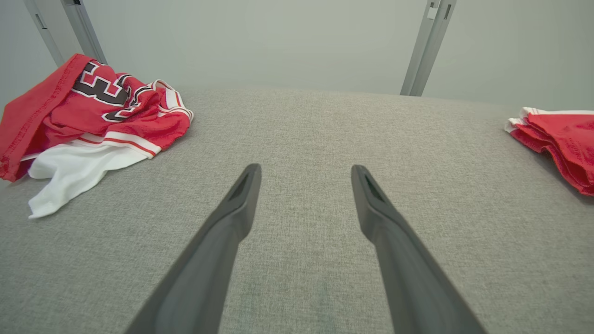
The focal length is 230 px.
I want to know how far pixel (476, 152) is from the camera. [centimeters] 26.5
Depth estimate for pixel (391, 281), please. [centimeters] 6.6
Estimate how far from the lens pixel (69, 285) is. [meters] 0.152
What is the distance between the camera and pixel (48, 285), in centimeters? 15.1
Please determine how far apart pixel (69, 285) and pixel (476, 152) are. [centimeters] 40.5
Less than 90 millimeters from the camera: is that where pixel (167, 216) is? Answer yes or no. No.
